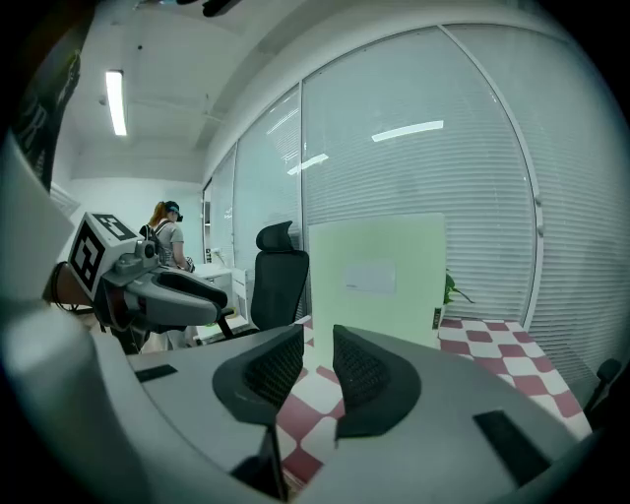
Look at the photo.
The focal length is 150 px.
How much further from the lens than the spot at (428, 148) is the spot at (214, 133)? Round it.
Approx. 191 cm.
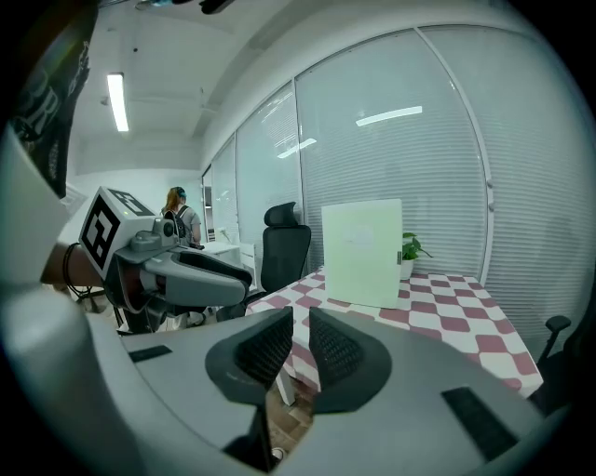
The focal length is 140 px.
How much further from the lens than the spot at (236, 165) is the spot at (211, 154)? Round it.
Approx. 61 cm.
